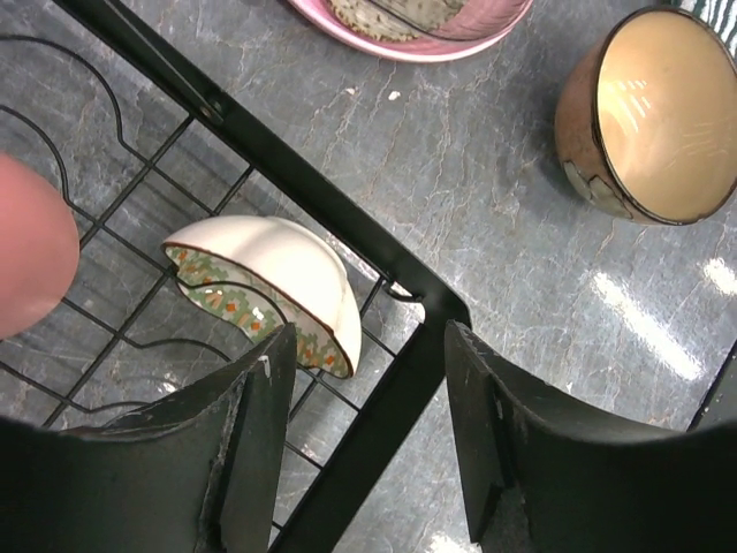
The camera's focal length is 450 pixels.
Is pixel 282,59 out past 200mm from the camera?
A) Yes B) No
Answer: A
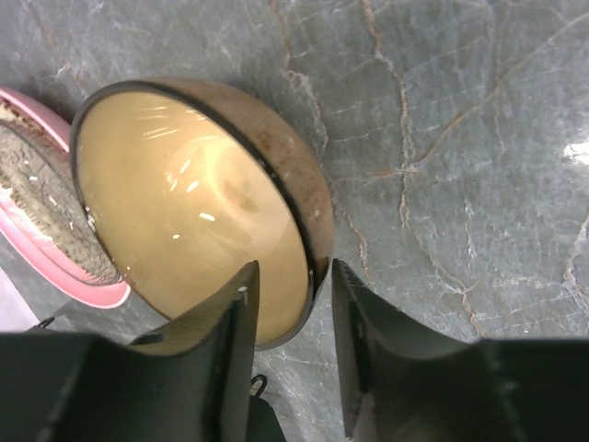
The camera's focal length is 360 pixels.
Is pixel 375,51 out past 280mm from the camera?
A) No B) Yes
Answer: A
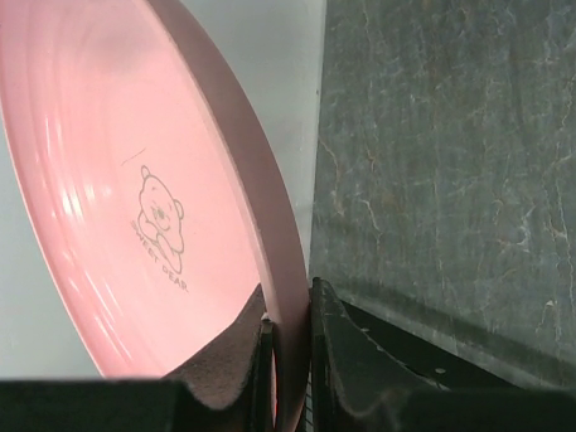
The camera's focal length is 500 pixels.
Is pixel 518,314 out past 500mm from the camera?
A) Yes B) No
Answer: B
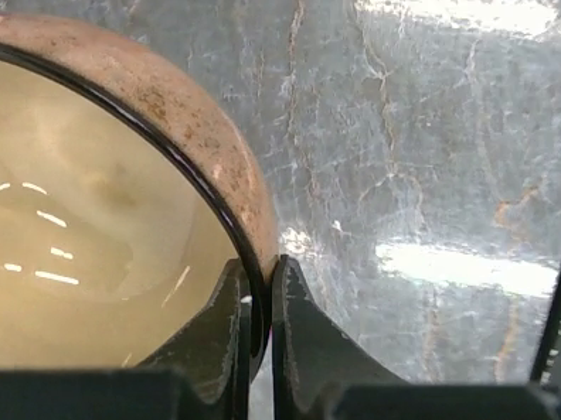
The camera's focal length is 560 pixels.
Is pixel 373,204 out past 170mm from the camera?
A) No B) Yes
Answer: B
